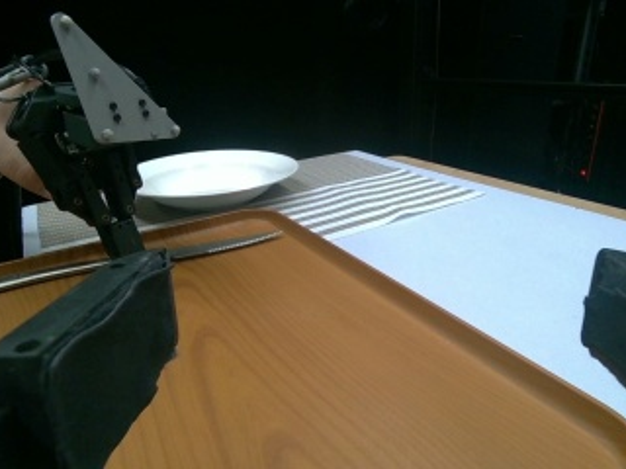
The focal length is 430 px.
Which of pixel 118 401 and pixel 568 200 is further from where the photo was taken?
pixel 568 200

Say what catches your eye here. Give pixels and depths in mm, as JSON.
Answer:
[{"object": "knife", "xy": [220, 247], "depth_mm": 375}]

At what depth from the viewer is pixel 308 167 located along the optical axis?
26.11 inches

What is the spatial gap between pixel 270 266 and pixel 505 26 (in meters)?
1.512

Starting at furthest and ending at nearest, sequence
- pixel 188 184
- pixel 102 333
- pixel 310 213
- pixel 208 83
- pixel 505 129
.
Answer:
pixel 505 129, pixel 208 83, pixel 188 184, pixel 310 213, pixel 102 333

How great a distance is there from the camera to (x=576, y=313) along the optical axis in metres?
0.270

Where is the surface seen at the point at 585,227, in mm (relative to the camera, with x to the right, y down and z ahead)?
(275, -7, 408)

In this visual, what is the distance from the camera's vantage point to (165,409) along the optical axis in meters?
0.208

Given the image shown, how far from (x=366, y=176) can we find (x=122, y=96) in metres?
0.388

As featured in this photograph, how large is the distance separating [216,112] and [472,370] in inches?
29.05

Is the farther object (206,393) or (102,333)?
(206,393)

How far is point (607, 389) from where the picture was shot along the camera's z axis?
205mm

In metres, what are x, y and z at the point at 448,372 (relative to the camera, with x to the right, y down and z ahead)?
(0.072, 0.073, 0.220)

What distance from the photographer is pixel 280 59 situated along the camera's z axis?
889 millimetres

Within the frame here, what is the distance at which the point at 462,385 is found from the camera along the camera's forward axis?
0.691ft

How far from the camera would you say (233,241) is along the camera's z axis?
1.273 feet

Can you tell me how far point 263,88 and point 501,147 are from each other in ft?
3.070

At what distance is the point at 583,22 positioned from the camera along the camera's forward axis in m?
1.327
